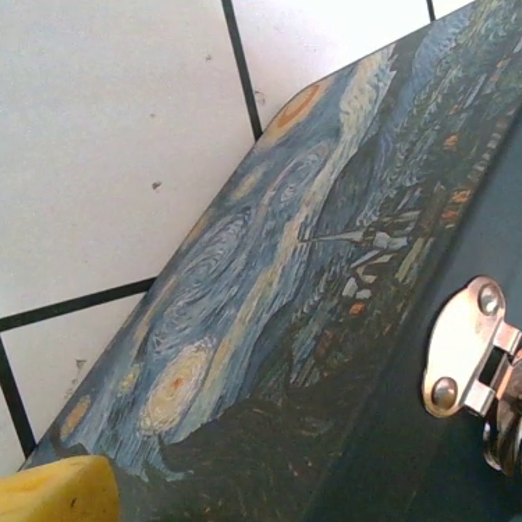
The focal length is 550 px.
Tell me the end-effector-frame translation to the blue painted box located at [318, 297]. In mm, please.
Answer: 6 millimeters to the left, 25 millimeters up, 22 millimeters forward
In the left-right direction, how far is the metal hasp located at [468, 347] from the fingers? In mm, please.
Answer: 18 millimeters to the right
